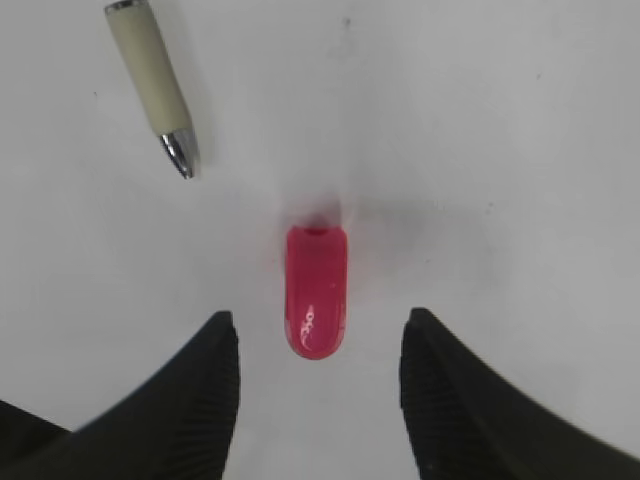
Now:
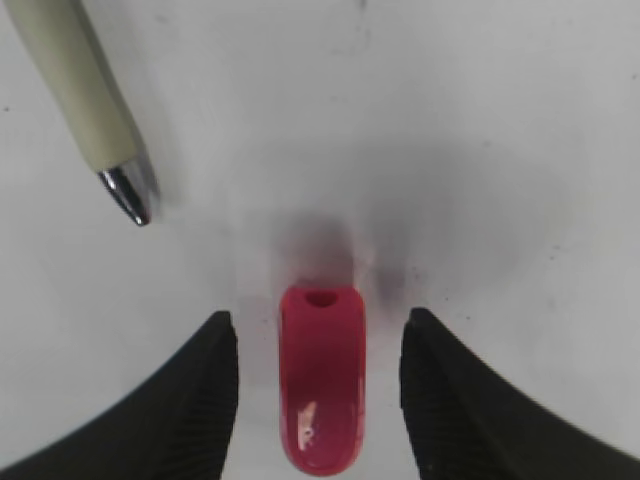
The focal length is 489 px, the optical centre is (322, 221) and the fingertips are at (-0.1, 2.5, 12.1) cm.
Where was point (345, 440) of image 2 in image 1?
[331, 330]
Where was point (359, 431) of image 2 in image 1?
[342, 323]
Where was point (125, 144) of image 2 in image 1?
[179, 117]
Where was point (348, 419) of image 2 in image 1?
[333, 314]
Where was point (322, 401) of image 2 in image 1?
[316, 303]
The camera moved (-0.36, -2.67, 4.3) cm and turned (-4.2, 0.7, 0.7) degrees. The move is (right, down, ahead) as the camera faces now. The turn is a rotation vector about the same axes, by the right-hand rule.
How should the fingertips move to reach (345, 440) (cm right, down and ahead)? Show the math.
In image 1: (331, 330)
Lens distortion: small
With the camera's turn undone = (331, 330) rotated by (4.2, -0.7, -0.7) degrees = (326, 293)
Disparity in y = 293 - 440 = -147 px
Pixels from centre = 293 - 221 = 72 px
Depth = (focal length · move down - pixels from centre · move ahead) / disparity = (489 · (-2.67) - 72 · 4.3) / (-147) = (-1305.63 - 309.6) / (-147) = -1615.23 / (-147) = 11.0 cm
Right of the camera = (x - centre x) · depth / focal length = (345 - 322) · 11.0 / 489 = 0.5 cm
Down from the camera = (y - centre y) · depth / focal length = (440 - 221) · 11.0 / 489 = 4.9 cm
From the fingertips = (right, down, depth) - fingertips = (0.5, 4.9, 11.0) - (-0.1, 2.5, 12.1) = (0.6, 2.4, -1.1) cm
Between the fingers? maybe
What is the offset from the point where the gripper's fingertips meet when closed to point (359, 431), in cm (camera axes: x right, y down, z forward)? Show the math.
In image 1: (342, 323)
Lens distortion: small
With the camera's turn undone = (342, 323) rotated by (4.2, -0.7, -0.7) degrees = (337, 286)
Disparity in y = 286 - 431 = -145 px
Pixels from centre = 286 - 221 = 65 px
Depth = (focal length · move down - pixels from centre · move ahead) / disparity = (489 · (-2.67) - 65 · 4.3) / (-145) = (-1305.63 - 279.5) / (-145) = -1585.13 / (-145) = 10.9 cm
Right of the camera = (x - centre x) · depth / focal length = (359 - 322) · 10.9 / 489 = 0.8 cm
Down from the camera = (y - centre y) · depth / focal length = (431 - 221) · 10.9 / 489 = 4.7 cm
From the fingertips = (right, down, depth) - fingertips = (0.8, 4.7, 10.9) - (-0.1, 2.5, 12.1) = (0.9, 2.2, -1.2) cm
Between the fingers? maybe
